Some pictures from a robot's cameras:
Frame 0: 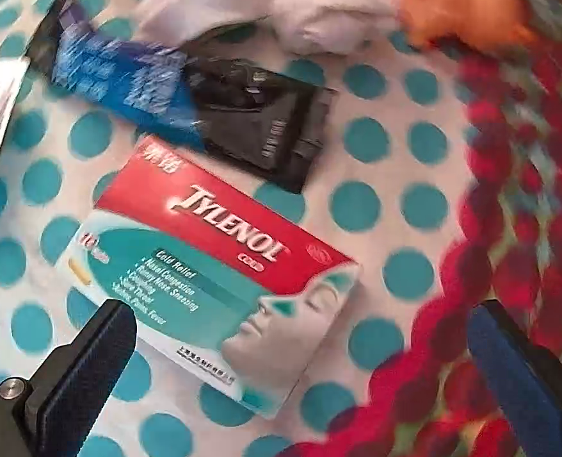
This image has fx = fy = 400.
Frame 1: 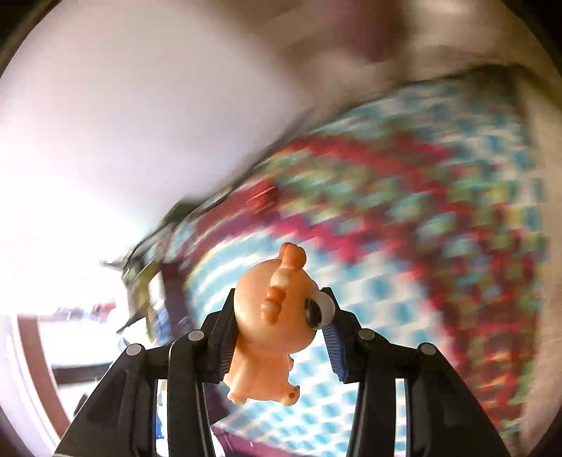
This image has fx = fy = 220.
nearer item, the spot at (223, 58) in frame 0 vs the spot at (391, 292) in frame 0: The spot at (391, 292) in frame 0.
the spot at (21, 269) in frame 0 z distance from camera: 16 centimetres.
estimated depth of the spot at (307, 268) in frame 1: 22 centimetres.
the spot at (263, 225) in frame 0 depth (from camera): 17 centimetres.
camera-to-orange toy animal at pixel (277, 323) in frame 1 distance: 8 centimetres.
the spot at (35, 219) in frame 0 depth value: 17 centimetres.
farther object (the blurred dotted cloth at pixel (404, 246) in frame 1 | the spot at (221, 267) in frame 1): The spot at (221, 267) in frame 1.
